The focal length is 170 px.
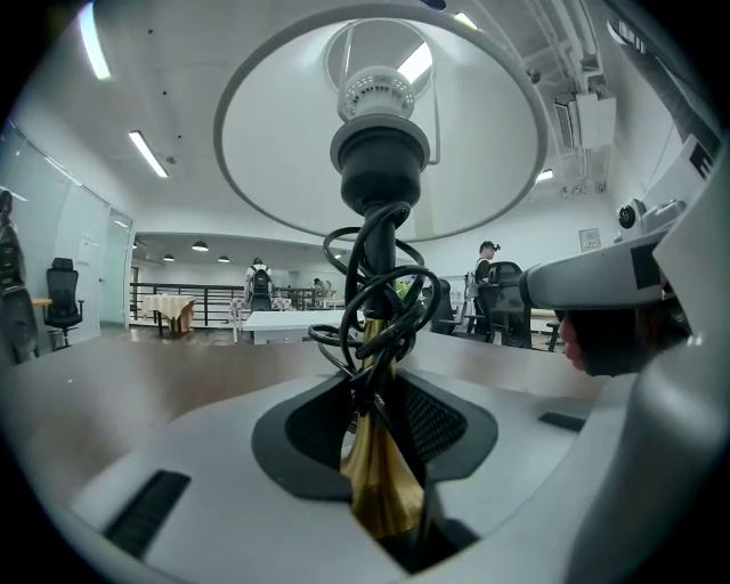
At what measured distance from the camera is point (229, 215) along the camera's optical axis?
118.87 inches

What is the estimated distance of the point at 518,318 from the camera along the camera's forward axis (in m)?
0.95

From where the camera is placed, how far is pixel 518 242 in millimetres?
3161

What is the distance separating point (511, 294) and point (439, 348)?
86.9 centimetres

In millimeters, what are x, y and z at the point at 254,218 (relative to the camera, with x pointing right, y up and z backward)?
(-2556, 1631, -3346)

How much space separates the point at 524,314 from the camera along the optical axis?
885mm

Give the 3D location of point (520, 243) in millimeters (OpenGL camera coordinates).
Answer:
(3512, 1071, -3119)

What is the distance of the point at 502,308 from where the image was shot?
3.453 ft

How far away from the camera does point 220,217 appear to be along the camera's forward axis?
2.91 meters

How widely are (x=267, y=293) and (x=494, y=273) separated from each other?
107.17 inches

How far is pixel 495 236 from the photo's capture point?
3.58 meters

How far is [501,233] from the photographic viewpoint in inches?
135.97

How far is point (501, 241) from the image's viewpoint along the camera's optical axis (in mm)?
3473

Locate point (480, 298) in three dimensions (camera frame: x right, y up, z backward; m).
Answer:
(0.941, -0.068, -1.284)
